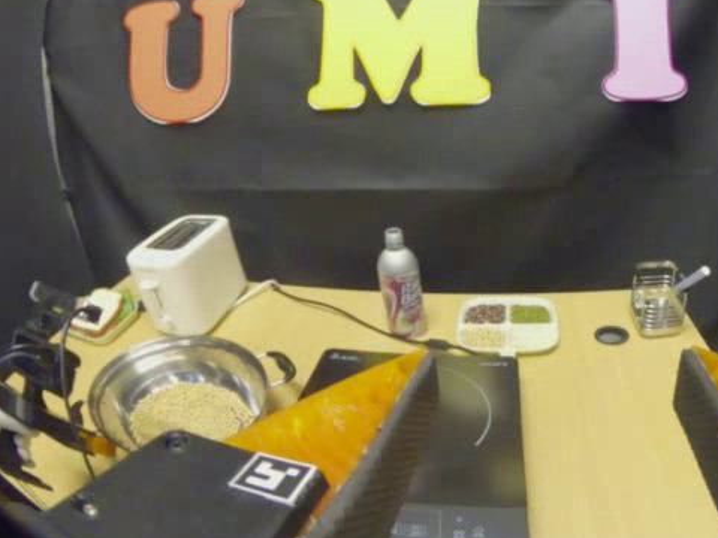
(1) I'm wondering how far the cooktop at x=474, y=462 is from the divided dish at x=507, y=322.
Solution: 0.344 m
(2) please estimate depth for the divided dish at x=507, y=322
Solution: 0.750 m
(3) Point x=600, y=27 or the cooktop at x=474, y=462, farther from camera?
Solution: Point x=600, y=27
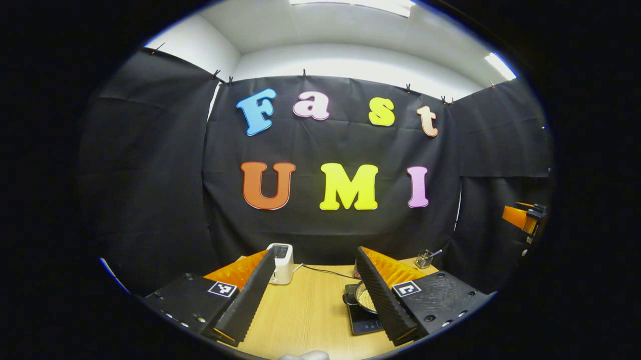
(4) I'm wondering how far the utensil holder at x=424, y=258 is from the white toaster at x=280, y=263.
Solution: 0.709 m
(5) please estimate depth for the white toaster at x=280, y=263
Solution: 0.554 m
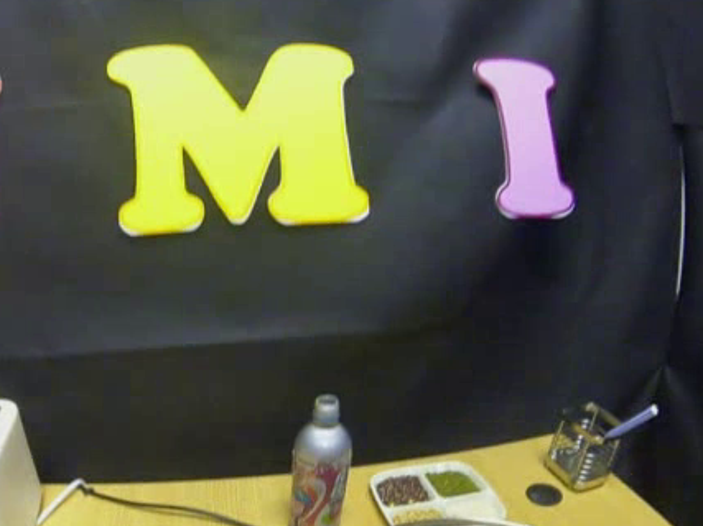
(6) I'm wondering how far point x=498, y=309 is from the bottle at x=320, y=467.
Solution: 0.430 m
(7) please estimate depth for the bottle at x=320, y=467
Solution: 0.489 m
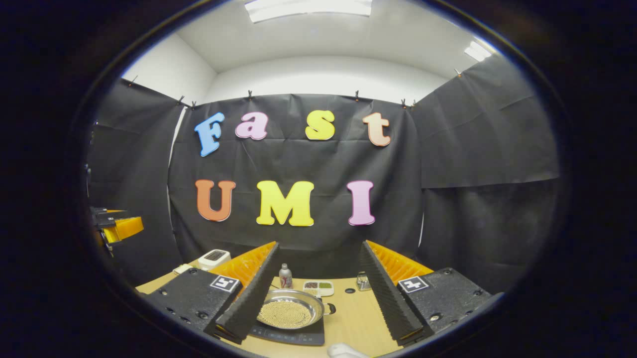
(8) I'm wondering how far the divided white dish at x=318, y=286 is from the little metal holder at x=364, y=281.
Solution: 0.241 m
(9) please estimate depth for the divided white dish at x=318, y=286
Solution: 0.687 m
